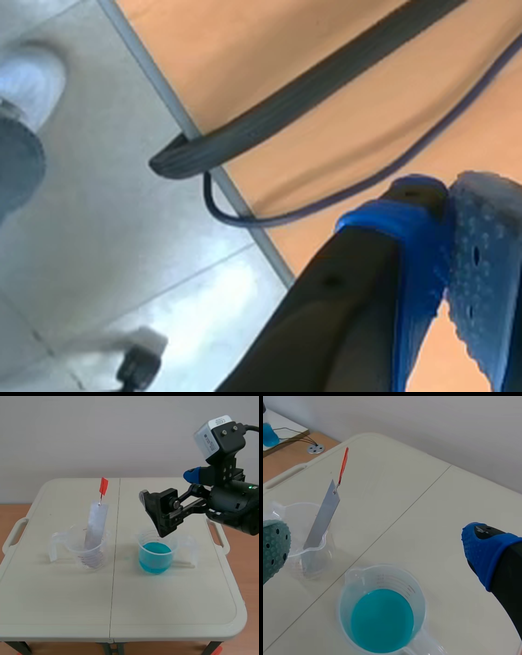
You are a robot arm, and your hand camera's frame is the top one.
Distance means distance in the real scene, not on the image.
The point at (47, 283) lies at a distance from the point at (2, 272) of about 0.07 m.
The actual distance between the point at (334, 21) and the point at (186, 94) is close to 0.08 m.
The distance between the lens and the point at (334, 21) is 0.35 m.
